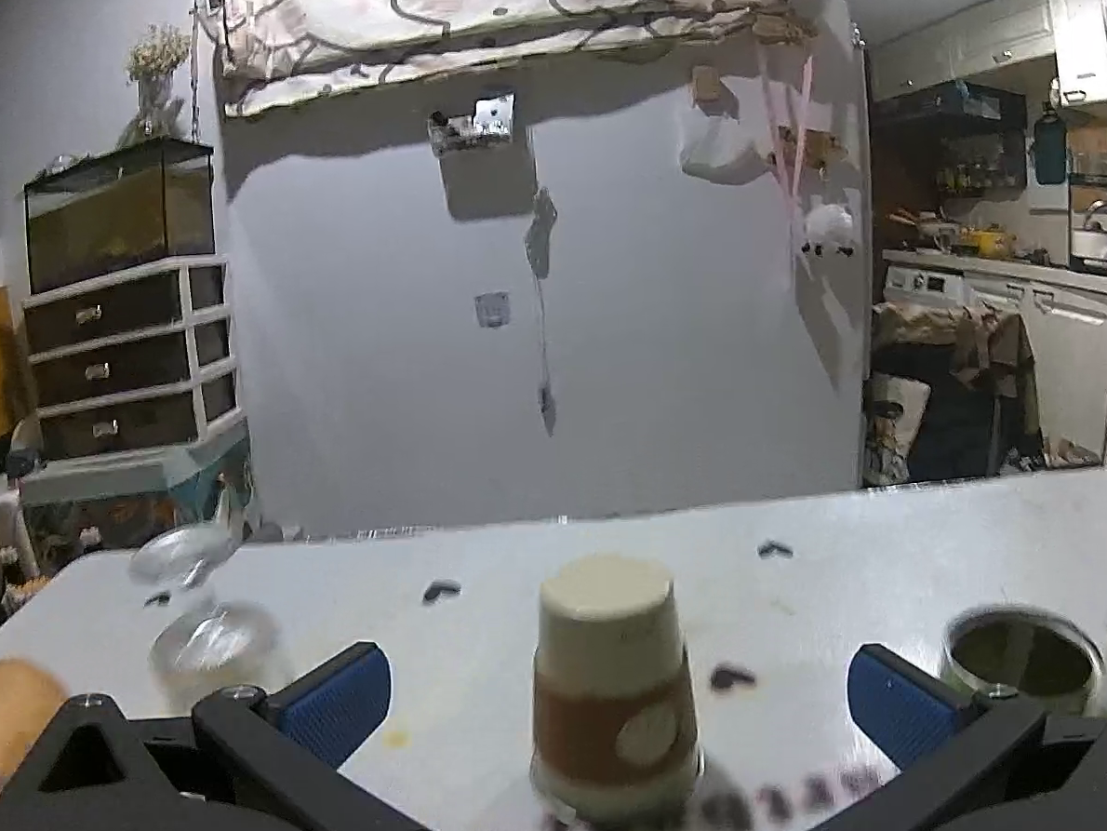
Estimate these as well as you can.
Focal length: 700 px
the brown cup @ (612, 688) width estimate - 7 centimeters
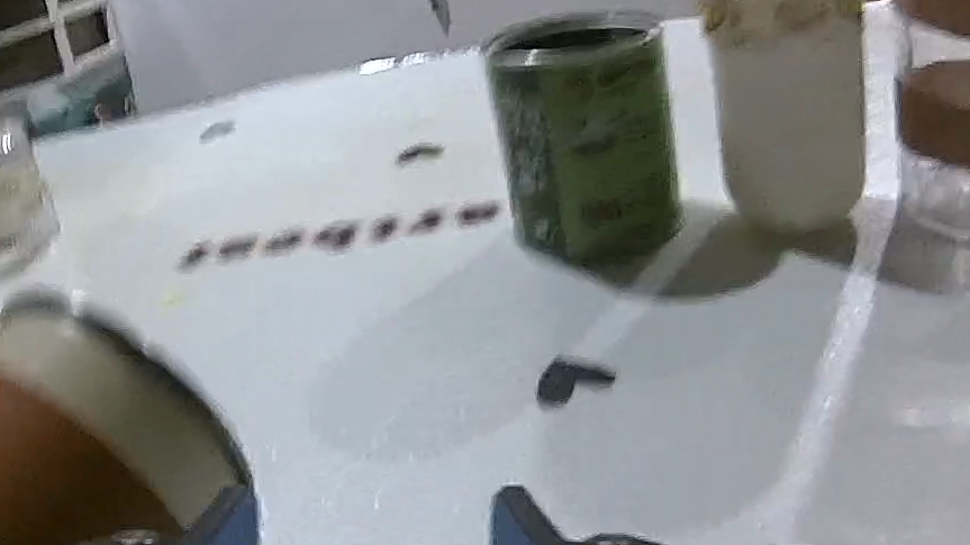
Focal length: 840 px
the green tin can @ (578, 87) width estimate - 6 centimeters
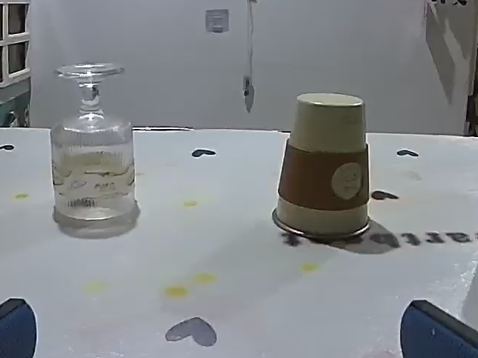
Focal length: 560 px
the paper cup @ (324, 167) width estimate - 7 centimeters
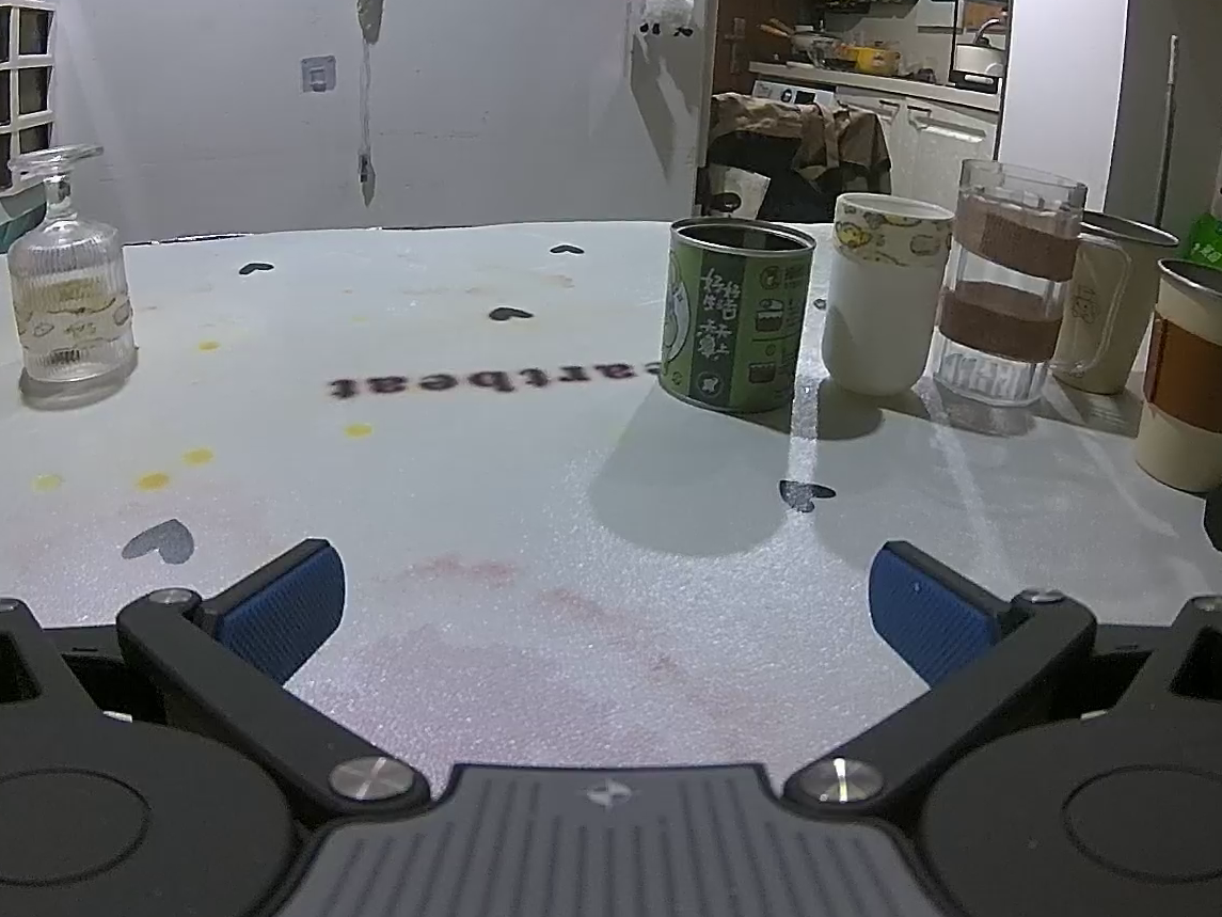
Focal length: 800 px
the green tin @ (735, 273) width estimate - 7 centimeters
